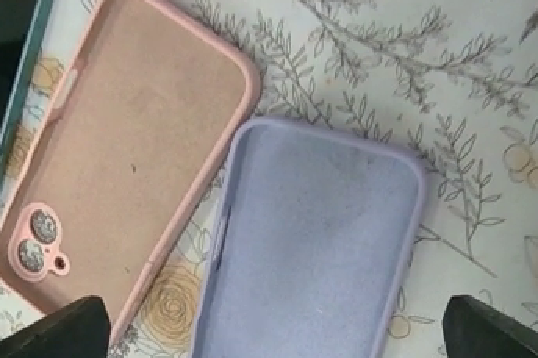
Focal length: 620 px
Fingertips to the phone case at column 152, row 99, what's the distance? Answer: roughly 13.5 centimeters
camera to the lilac case at column 319, row 213 distance pls Answer: roughly 23.9 centimeters
How far do I need to slide sideways to line up with the lilac case at column 319, row 213? Answer: right: 1.8 centimeters
